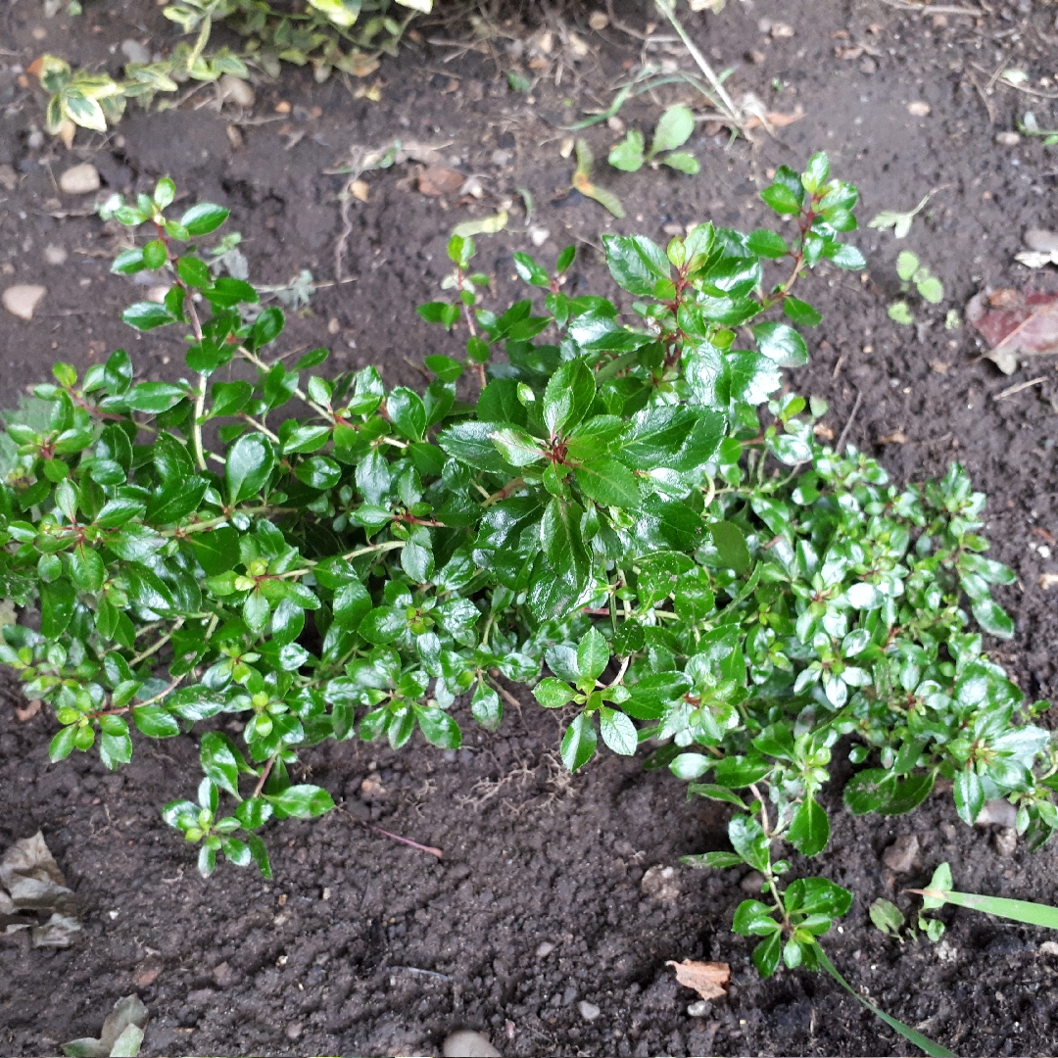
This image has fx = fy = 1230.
In reality, between the fallen leaf at (x=702, y=977) and the green weed seedling at (x=659, y=145), the bigger object is the green weed seedling.
A ruler laid along the thin stick at (x=398, y=837) would read about 2 inches.
The z-distance from the camera to the green weed seedling at (x=659, y=145) is 30 inches.
